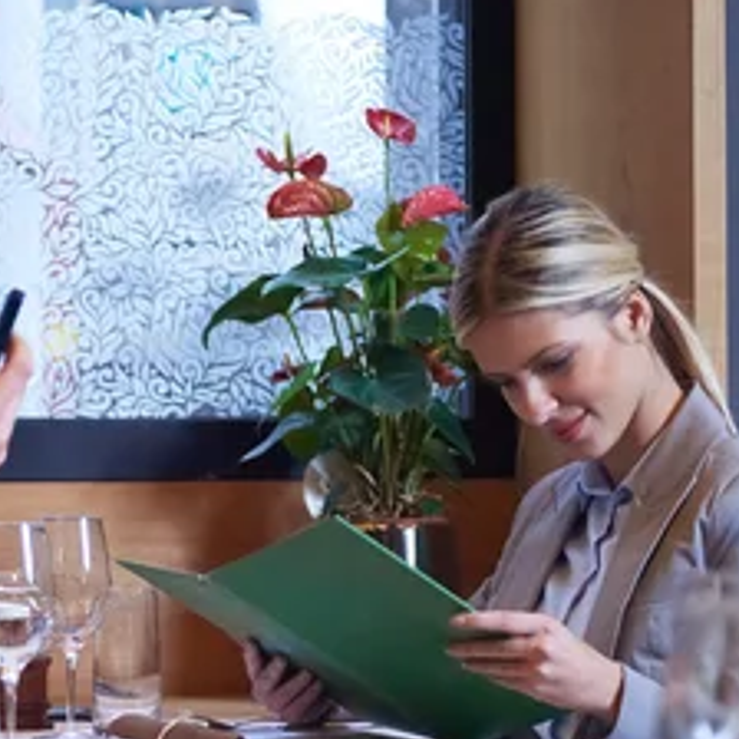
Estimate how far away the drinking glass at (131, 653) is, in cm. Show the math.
Edges: (127, 580), (126, 713)
True size ~ 14.2 cm
Apparent size = sqrt((127 - 126)**2 + (713 - 580)**2) = 133 px
Focal length ~ 2350 px
Distance = focal length * true size / apparent size = 2350 * 14.2 / 133 = 250.9 cm
